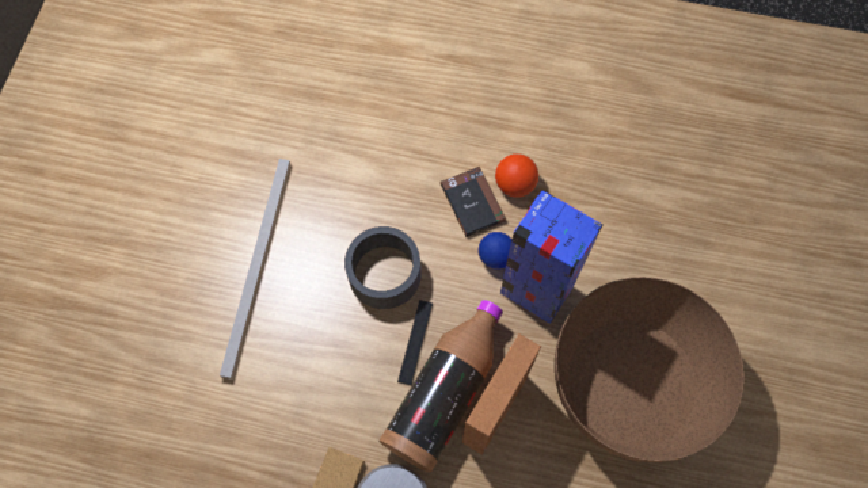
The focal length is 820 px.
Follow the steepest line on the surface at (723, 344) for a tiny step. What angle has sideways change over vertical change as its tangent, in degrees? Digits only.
8

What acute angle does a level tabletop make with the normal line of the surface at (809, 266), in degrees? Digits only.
90

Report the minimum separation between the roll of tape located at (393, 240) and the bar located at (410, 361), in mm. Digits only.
10

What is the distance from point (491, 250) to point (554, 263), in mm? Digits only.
167

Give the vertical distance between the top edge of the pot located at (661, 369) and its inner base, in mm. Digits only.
90

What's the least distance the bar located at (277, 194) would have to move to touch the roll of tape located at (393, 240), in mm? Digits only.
109

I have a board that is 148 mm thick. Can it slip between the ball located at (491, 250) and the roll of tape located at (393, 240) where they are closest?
No.

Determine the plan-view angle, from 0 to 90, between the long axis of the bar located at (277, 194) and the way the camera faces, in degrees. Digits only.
11

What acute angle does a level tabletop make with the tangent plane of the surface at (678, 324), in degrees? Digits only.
64

